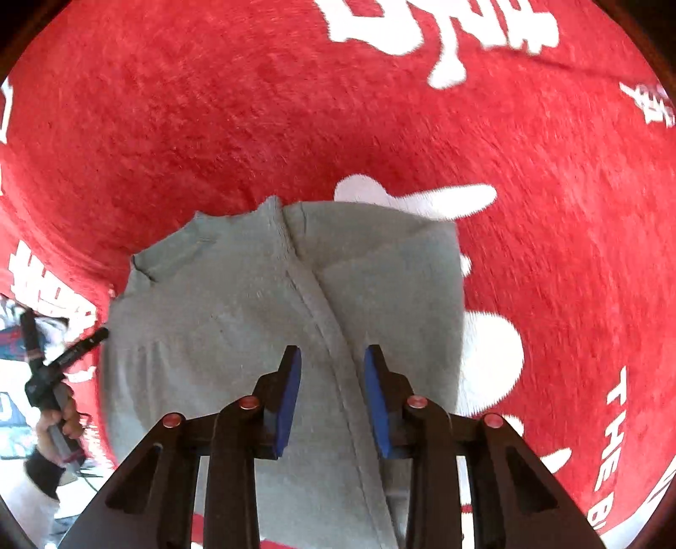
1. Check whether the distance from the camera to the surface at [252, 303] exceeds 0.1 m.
Yes.
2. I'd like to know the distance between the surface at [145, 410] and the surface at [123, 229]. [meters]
0.198 m.
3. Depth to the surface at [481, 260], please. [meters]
0.139 m.
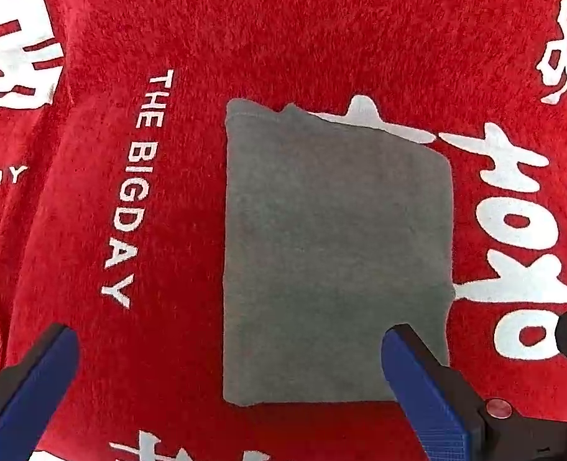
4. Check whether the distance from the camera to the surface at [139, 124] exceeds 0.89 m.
No.
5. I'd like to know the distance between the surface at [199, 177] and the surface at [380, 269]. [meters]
0.216 m.
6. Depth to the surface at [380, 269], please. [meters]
0.341 m.
